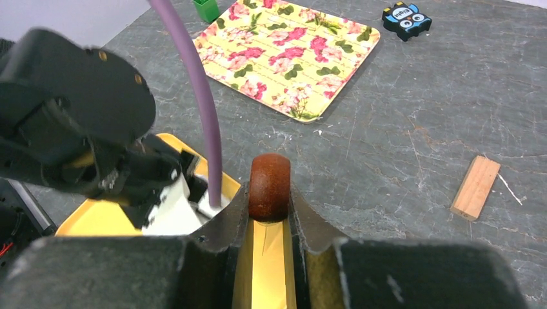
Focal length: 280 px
Determine the 3D coordinates of the brown knob in the camera frame, defined as x right, y up, z backward, and express them in millimeters.

-1, -5, -109

